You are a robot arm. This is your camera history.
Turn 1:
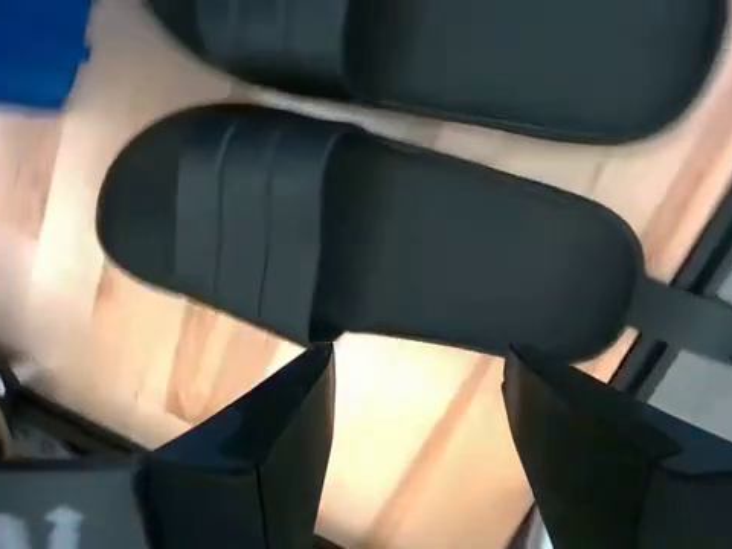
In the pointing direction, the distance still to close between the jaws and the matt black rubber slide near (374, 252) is 117 millimeters.
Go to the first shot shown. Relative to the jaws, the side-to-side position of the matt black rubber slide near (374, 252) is 12 millimeters to the left.
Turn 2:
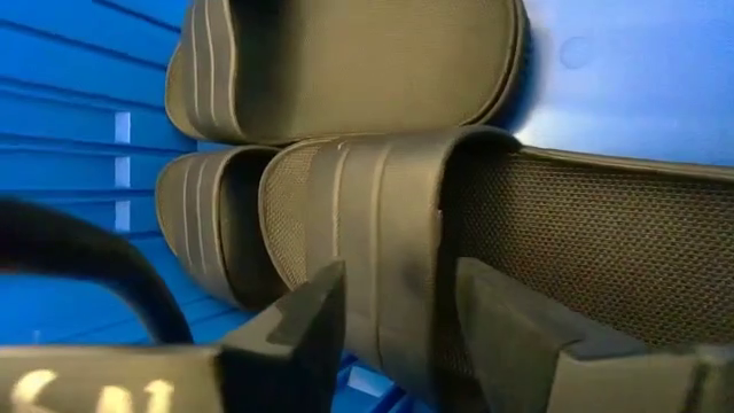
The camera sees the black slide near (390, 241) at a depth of 116 millimeters.
